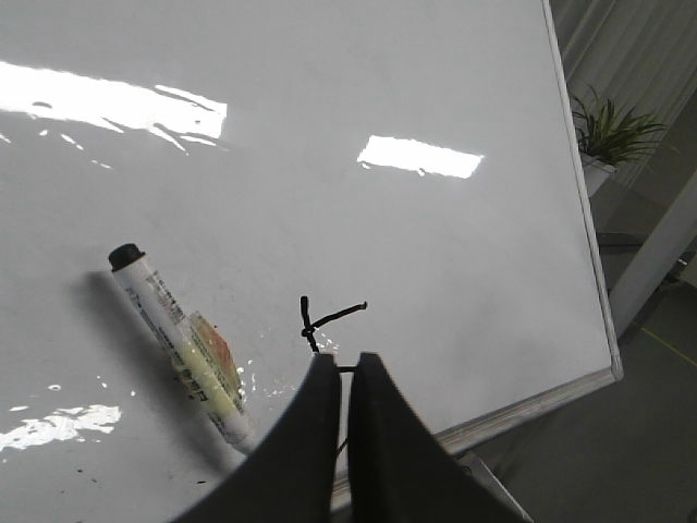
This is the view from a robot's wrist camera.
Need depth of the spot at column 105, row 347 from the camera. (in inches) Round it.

~9 in

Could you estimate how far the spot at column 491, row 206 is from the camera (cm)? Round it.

~48 cm

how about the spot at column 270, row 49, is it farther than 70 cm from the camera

No

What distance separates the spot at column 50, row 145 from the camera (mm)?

~234 mm

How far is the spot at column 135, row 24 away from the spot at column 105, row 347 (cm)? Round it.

~16 cm

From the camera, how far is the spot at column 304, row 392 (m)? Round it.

~0.09 m

